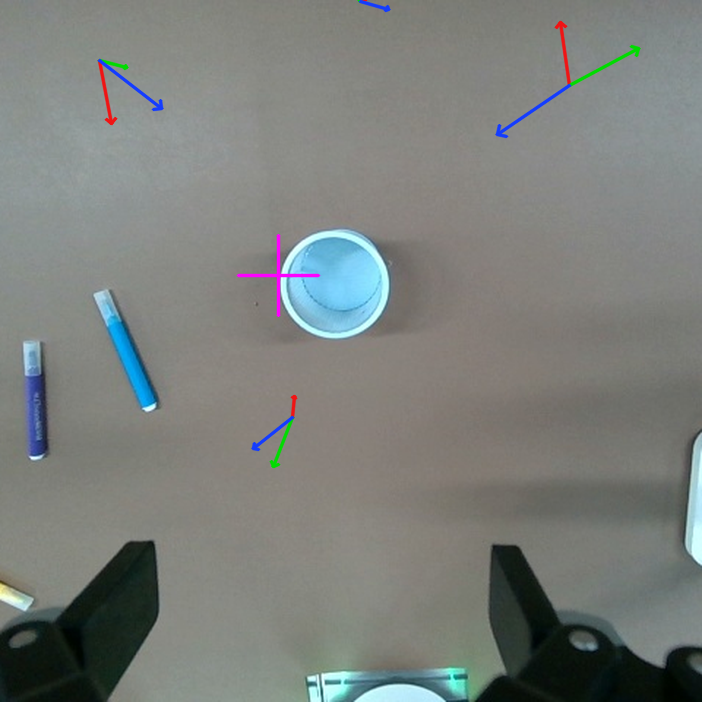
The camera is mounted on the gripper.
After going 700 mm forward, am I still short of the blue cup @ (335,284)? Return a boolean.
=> False
